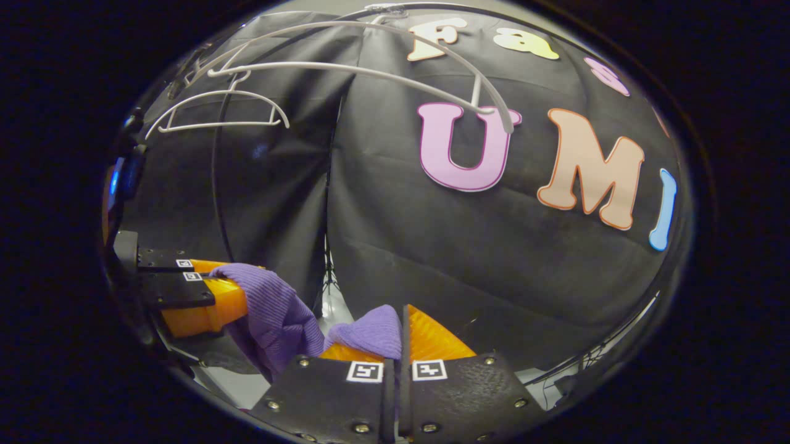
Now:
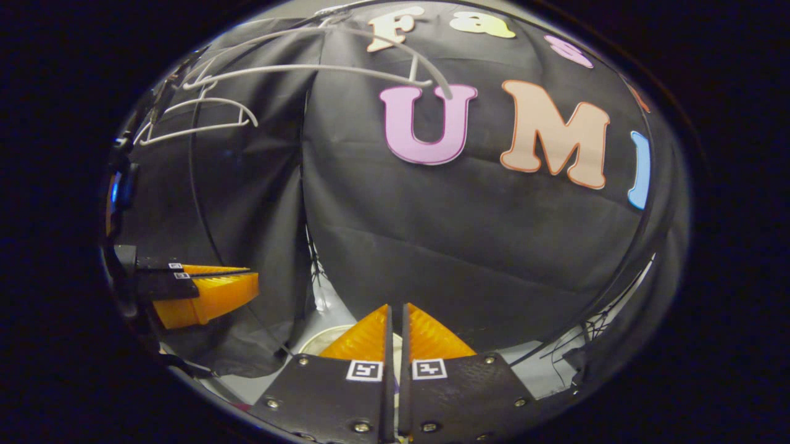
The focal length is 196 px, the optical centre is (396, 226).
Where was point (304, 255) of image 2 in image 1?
[319, 264]
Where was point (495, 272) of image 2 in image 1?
[511, 304]
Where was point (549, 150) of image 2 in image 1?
[586, 188]
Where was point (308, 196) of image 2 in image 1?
[332, 207]
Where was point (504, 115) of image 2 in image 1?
[546, 146]
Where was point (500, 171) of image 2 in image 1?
[534, 205]
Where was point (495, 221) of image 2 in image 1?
[520, 255]
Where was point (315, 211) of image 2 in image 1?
[337, 222]
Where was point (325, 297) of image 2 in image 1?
[333, 305]
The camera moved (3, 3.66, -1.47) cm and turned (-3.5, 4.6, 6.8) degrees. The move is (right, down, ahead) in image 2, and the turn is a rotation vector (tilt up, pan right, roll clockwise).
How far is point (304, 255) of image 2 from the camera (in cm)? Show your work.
Same point in image 1: (319, 264)
Lens distortion: too large to triangulate
Depth: about 84.4 cm
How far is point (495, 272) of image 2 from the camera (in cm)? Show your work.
Same point in image 1: (511, 304)
Lens distortion: too large to triangulate
Depth: about 53.8 cm
